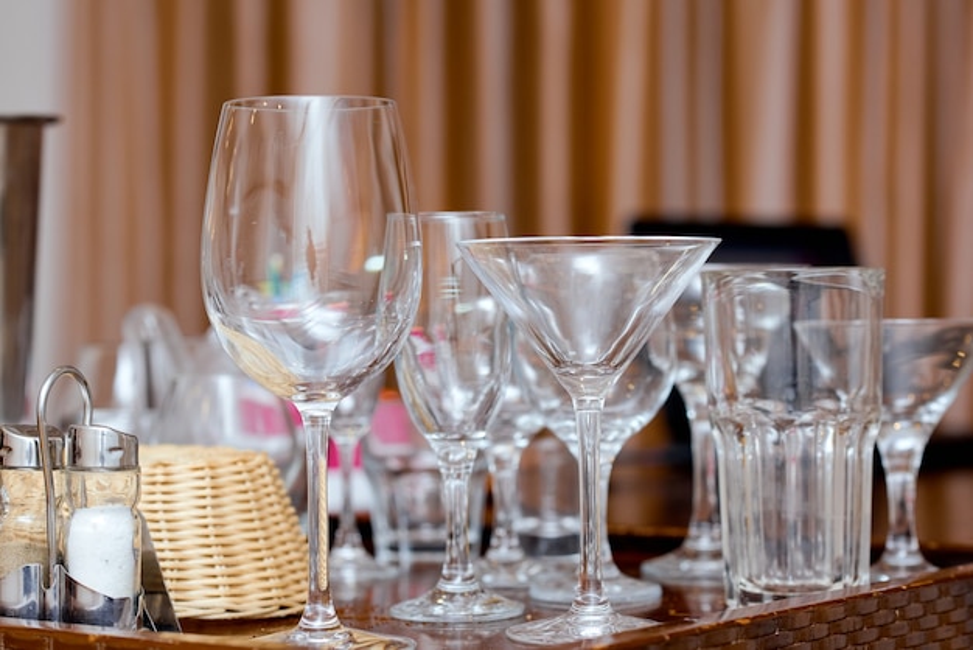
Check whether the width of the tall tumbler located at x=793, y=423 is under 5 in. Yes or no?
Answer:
yes
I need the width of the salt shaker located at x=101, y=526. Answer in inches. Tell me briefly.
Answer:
Around 1.3 in, I'd say.
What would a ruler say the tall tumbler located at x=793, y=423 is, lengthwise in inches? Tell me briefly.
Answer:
I'd put the tall tumbler located at x=793, y=423 at 6.0 in.
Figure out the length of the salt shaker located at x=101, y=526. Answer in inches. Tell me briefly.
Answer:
It's 3.3 in long.
